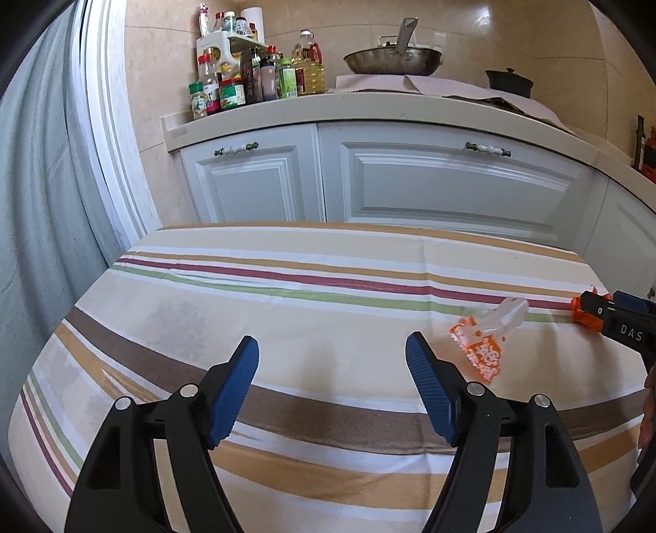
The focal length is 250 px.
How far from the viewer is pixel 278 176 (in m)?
0.565

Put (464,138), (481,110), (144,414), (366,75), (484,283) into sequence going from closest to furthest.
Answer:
(144,414) → (484,283) → (481,110) → (464,138) → (366,75)

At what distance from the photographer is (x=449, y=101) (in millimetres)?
385

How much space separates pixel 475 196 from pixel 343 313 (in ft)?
1.715

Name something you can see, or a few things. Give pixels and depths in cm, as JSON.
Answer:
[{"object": "striped table", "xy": [287, 311], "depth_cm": 21.4}]

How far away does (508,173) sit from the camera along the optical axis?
18.33 inches

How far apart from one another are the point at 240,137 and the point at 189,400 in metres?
0.597

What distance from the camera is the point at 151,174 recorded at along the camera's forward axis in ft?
1.595

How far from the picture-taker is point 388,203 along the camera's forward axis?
0.586m

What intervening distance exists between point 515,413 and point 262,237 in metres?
0.319

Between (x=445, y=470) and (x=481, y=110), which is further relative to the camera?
(x=481, y=110)

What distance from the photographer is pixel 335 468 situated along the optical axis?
0.113 metres

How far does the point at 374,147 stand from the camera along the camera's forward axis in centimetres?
50.2

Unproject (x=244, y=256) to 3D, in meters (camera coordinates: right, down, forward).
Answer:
(-0.104, -0.023, 0.287)

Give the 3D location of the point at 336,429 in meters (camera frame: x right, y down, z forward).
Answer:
(0.003, 0.094, 0.133)

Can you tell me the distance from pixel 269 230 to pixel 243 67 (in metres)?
0.540

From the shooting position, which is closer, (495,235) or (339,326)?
(339,326)

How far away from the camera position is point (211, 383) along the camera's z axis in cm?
7.9
